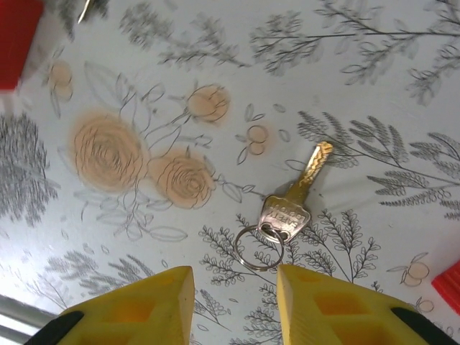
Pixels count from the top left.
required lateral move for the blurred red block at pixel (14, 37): left
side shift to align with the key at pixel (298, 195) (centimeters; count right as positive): 3.0
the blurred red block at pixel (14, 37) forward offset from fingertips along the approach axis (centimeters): 6.5
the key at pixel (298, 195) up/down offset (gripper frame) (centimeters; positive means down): -0.8
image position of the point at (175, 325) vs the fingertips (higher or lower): lower
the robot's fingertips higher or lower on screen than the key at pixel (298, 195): lower
